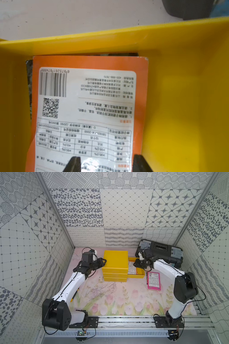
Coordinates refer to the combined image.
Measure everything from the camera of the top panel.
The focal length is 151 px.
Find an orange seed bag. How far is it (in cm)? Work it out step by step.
Position in the image: (85, 114)
Edges: (31, 132), (142, 140)
Apparent size = √((142 − 31)² + (140 − 132)²) = 111 px
True size ≈ 10.5 cm
Depth = focal length × true size ÷ apparent size = 151 × 10.5 ÷ 111 = 14.3 cm
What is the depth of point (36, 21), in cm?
27.9
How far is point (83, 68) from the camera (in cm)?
13.3
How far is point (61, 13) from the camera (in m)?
0.255
